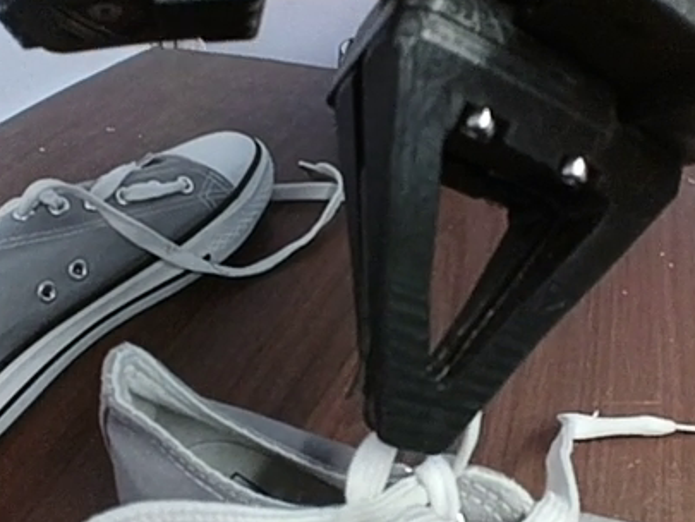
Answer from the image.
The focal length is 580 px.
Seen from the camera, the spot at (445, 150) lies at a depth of 0.110 m.
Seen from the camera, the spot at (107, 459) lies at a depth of 0.202 m.
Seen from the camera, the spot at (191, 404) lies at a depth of 0.147 m.
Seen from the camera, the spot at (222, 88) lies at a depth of 0.525 m.
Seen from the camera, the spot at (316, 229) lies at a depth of 0.326 m.
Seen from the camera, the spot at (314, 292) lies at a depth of 0.287 m.
